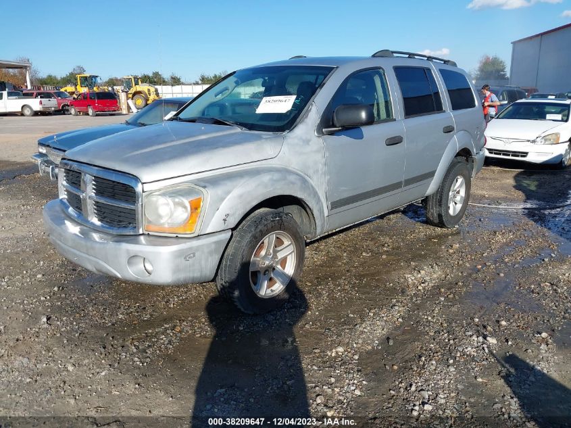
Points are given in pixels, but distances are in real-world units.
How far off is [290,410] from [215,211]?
1.29 m

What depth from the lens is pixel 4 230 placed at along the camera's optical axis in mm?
5762

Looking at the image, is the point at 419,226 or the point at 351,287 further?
the point at 419,226

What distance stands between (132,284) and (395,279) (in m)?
2.42

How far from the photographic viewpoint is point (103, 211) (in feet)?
10.7

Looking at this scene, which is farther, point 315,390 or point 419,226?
point 419,226

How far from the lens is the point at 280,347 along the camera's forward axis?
320cm

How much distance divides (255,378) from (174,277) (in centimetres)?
81

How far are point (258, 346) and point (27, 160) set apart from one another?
10.6m

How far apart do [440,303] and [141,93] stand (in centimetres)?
3248

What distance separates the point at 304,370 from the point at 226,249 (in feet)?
3.17

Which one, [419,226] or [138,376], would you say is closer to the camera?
[138,376]

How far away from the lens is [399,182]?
15.3 ft

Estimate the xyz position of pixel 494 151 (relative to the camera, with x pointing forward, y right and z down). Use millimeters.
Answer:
(9883, 4448, -1339)

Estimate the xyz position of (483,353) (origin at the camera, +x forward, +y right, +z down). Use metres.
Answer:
(3.12, 1.33, 0.94)

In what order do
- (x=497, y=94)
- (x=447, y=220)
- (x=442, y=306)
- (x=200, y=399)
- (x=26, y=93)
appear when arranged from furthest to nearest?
(x=26, y=93), (x=497, y=94), (x=447, y=220), (x=442, y=306), (x=200, y=399)

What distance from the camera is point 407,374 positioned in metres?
2.90

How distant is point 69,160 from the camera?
3.59 meters

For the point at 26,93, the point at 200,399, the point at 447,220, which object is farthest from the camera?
the point at 26,93

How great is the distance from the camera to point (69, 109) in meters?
32.7

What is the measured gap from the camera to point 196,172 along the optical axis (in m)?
3.10

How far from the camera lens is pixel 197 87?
40.1 meters

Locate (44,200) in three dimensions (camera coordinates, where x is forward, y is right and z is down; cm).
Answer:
(727, -377, -21)
